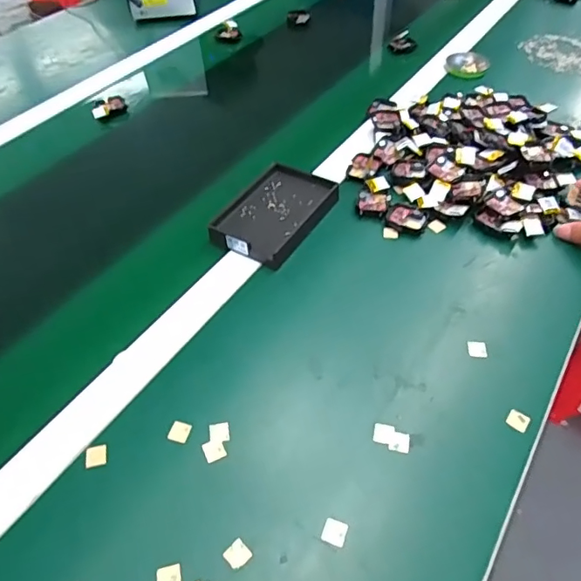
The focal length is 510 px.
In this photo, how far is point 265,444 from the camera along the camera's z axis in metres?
0.405

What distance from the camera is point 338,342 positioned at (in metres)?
0.475

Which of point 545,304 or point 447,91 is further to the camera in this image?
point 447,91

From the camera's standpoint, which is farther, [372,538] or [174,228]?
[174,228]

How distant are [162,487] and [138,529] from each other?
3.2 centimetres

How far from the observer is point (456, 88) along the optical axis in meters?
0.746

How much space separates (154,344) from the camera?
0.474 meters

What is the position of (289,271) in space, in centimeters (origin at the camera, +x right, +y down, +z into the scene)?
(-0.1, -2.0, 52.8)

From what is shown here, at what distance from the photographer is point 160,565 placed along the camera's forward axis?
349 mm

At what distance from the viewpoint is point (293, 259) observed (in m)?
0.534

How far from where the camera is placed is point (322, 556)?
35.2 centimetres

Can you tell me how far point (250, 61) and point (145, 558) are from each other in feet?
4.507

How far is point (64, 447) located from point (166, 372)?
0.330 feet

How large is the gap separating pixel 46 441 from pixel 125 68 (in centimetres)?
68.0

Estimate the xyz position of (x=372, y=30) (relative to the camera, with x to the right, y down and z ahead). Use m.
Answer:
(0.253, -0.797, 1.554)

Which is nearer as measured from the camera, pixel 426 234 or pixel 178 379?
pixel 178 379

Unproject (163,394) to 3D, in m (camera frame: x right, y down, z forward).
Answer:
(-0.110, 0.091, 0.441)

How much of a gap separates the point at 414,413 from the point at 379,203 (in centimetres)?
25.7

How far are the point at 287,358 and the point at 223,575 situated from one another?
0.181 m

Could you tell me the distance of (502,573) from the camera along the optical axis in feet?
3.311

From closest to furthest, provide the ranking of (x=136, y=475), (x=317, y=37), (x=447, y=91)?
(x=136, y=475), (x=447, y=91), (x=317, y=37)

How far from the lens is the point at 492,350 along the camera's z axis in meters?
0.460

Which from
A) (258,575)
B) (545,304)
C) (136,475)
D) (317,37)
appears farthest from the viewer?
(317,37)
